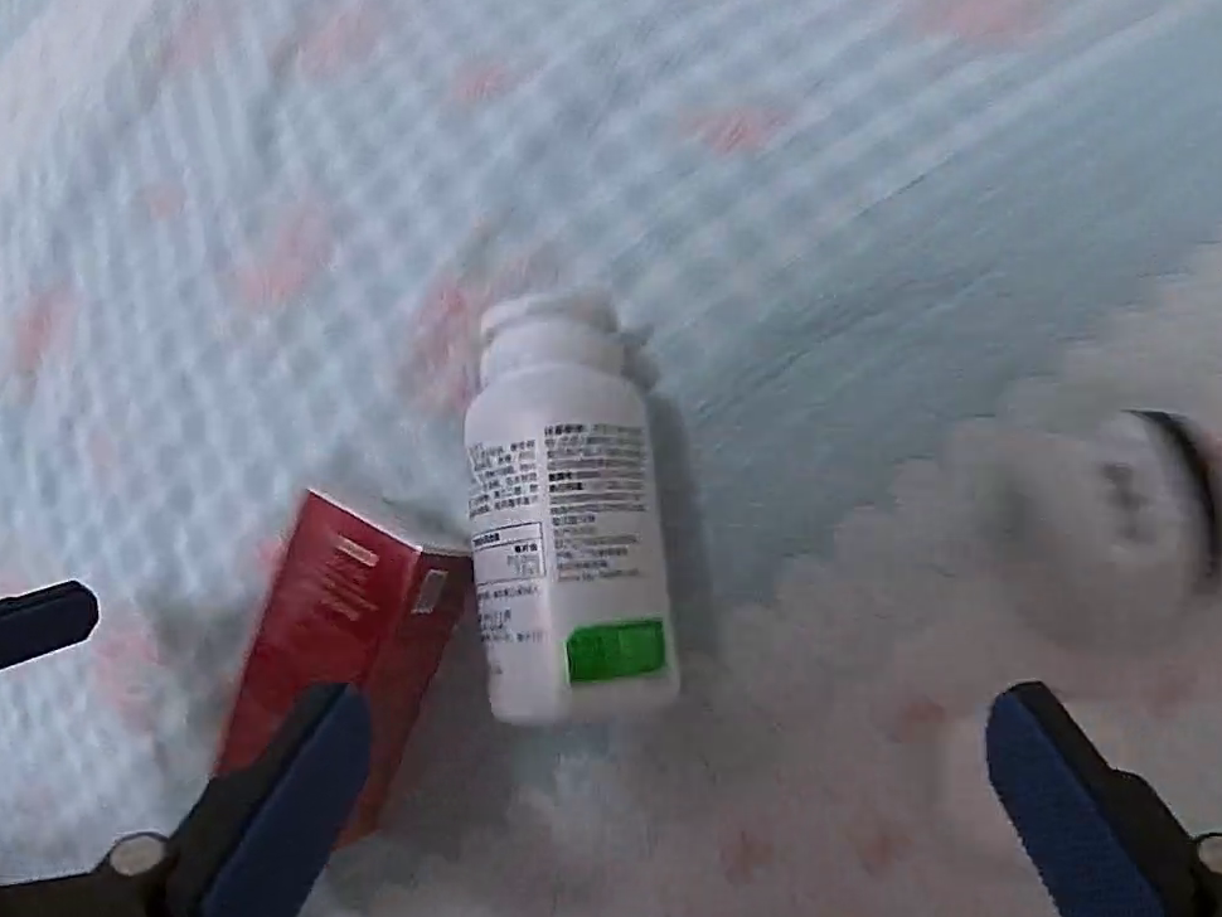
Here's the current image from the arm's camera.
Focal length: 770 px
> For a viewer looking at a mirror reflection of this photo, which item sits on the right-hand side, the bottle seen at column 570, row 523 or the jar?
the bottle
> If I add a logo on one half, which half keeps it off the jar, left or right?
left
